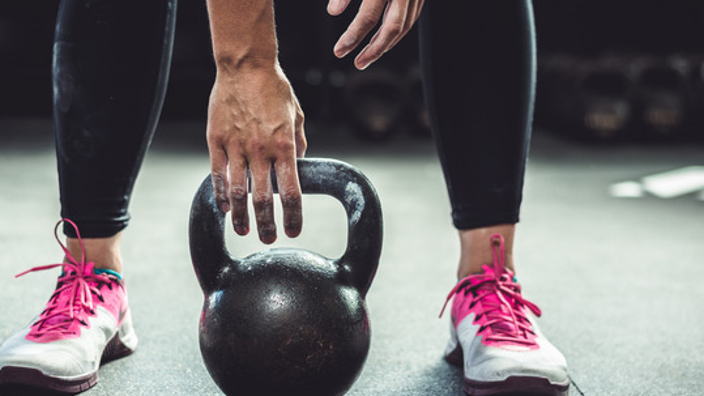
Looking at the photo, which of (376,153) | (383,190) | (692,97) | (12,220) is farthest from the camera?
(692,97)

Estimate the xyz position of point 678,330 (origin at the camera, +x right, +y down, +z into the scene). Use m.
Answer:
(0.50, 0.20, 1.21)

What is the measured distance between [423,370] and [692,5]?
5.10 meters

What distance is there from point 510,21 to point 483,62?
7cm

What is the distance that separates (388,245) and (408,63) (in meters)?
3.53

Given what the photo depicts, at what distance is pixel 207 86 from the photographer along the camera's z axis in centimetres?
473

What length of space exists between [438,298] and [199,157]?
2.02 m

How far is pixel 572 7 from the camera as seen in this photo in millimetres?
5397

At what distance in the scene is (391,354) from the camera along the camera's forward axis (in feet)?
3.50

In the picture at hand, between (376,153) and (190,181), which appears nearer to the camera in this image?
(190,181)

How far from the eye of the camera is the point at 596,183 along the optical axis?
271 centimetres

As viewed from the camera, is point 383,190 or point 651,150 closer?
point 383,190

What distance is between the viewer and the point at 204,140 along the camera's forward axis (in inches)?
148

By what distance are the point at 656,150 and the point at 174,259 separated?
287 centimetres

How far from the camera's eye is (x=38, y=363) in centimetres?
87

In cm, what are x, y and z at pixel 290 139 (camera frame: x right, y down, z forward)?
(-6, -6, 79)

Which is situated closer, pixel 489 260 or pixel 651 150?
pixel 489 260

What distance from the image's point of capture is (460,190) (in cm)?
105

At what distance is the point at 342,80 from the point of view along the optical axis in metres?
4.75

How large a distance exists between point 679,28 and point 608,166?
108 inches

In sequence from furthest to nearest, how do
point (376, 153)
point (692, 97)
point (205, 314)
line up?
point (692, 97), point (376, 153), point (205, 314)

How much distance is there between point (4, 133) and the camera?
146 inches

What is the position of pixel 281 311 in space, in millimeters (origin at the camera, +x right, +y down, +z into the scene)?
(-73, 117, 799)
